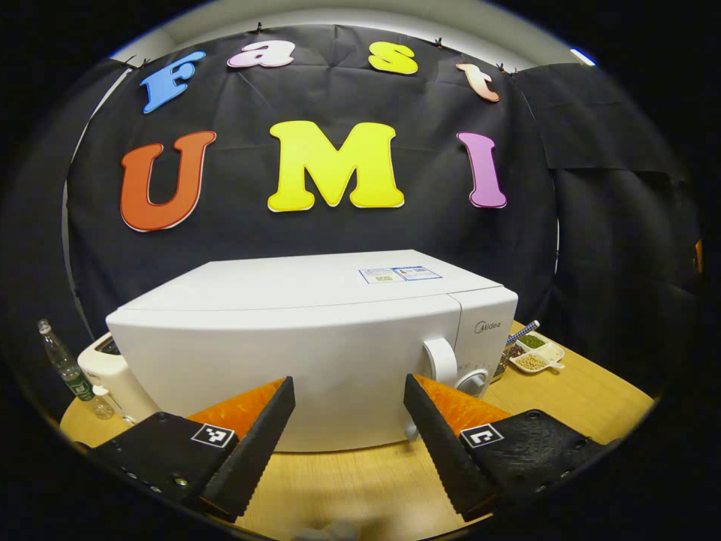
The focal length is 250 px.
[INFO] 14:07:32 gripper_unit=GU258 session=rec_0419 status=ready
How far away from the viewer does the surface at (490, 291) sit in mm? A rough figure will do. 196 mm
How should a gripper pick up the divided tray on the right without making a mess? Keep it level and lift slowly.
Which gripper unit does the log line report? The log line reports gripper unit GU258.
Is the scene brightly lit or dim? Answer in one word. Bright
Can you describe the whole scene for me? A wide-angle view shows a white appliance on a wooden table, with two dark gripper fingers with orange parts reaching in from the bottom. Behind it hangs a black cloth with large colourful letters on it. A clear bottle stands on the left, and a divided tray of small items sits on the right.
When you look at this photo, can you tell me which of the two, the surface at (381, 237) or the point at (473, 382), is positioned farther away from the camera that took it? The surface at (381, 237)
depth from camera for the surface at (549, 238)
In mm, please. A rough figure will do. 689 mm
